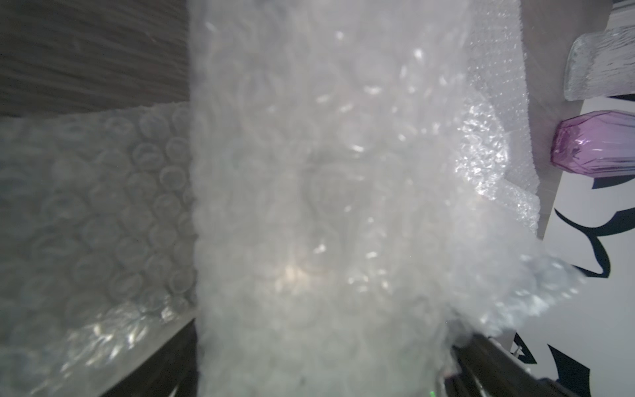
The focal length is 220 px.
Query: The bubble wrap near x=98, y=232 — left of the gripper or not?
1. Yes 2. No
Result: 1. Yes
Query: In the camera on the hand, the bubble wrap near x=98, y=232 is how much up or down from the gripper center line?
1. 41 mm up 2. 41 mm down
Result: 1. 41 mm up
